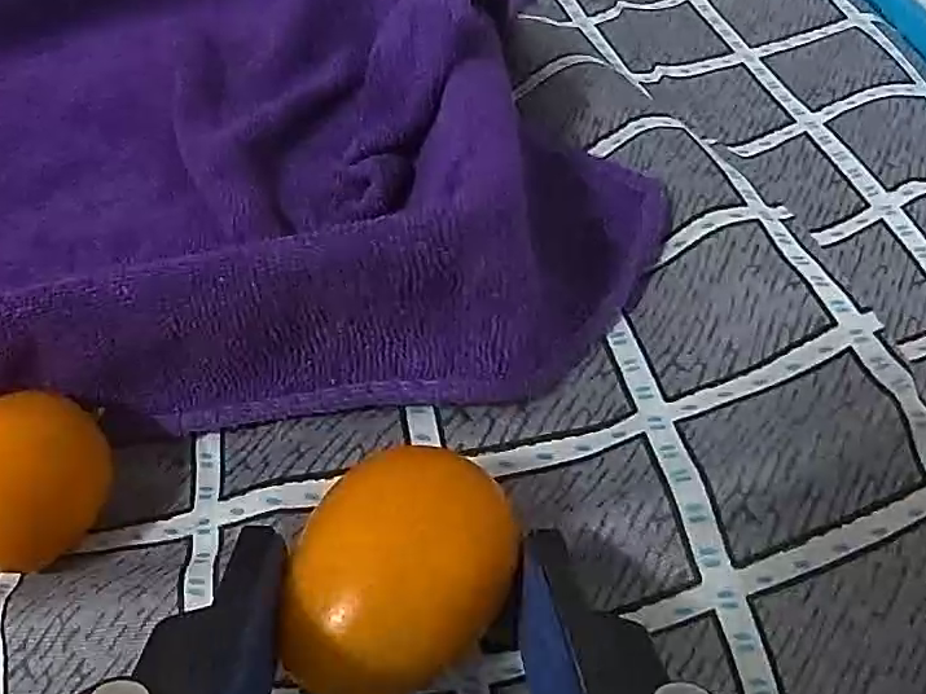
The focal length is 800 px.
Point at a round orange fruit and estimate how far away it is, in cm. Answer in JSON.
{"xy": [403, 563], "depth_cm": 10.2}
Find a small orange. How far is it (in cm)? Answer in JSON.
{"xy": [22, 475], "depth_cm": 12.7}
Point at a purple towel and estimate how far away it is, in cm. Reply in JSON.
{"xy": [231, 171], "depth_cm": 19.1}
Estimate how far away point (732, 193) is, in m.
0.17
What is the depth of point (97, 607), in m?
0.13
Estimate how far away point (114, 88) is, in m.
0.25
